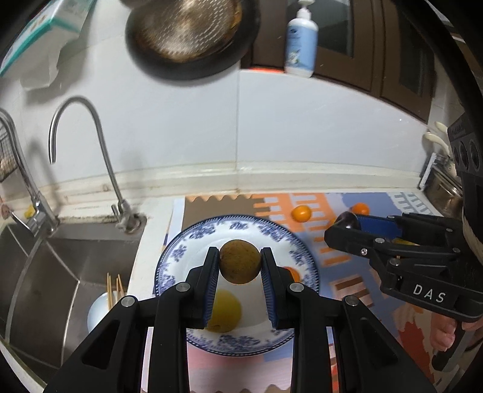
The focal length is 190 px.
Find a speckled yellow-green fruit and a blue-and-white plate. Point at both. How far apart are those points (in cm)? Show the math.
Speckled yellow-green fruit: at (240, 264), depth ≈ 10.1 cm
Blue-and-white plate: at (254, 336), depth ≈ 16.4 cm
Difference in the image plane ≈ 11.0 cm
Depth difference = 16.4 - 10.1 = 6.3 cm
Distance = √(difference in the image plane² + depth difference²) = √(11.0² + 6.3²) = 12.7 cm
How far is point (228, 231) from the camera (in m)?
0.291
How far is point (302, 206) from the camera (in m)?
0.318
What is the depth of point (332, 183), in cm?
41.2
